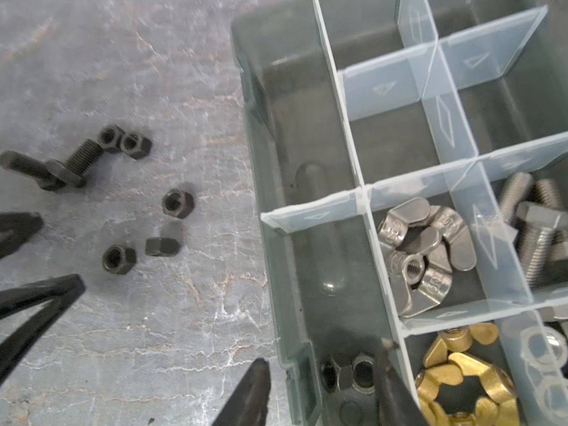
Quick one: depth of pixel (244, 387) in millimeters? Reply in plain English.
Answer: Around 79 mm.
Quick one: depth of pixel (560, 56) in millimeters? Reply in plain English.
Answer: Around 148 mm.
Quick one: depth of pixel (99, 311) in millimeters? Reply in plain English.
Answer: Around 248 mm.
Quick one: depth of pixel (287, 327) in millimeters? Reply in plain English.
Answer: Around 167 mm.
Quick one: depth of pixel (216, 325) in millimeters? Reply in plain English.
Answer: Around 218 mm.
Quick one: depth of pixel (451, 411) in millimeters? Reply in plain English.
Answer: Around 158 mm.
how far away is pixel (162, 292) from the camera in this shot
In millimeters, please. Reply in plain English.
Answer: 236 mm from the camera.
How much distance lies between pixel (244, 387) and pixel (162, 292), point to point in millimeters? Reply in plain English.
Answer: My estimate is 179 mm.
